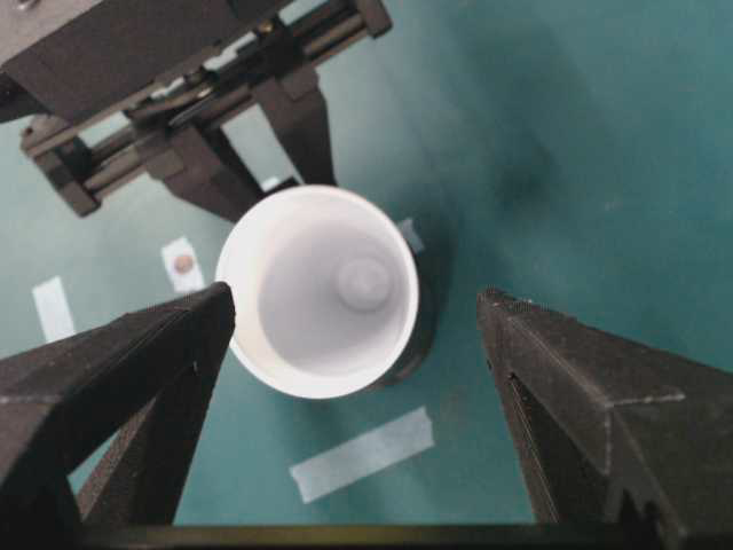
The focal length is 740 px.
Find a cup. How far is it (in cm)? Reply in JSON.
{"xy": [322, 298], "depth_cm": 35.0}
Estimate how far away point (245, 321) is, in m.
0.303
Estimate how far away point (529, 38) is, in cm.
37.7
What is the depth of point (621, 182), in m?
0.348
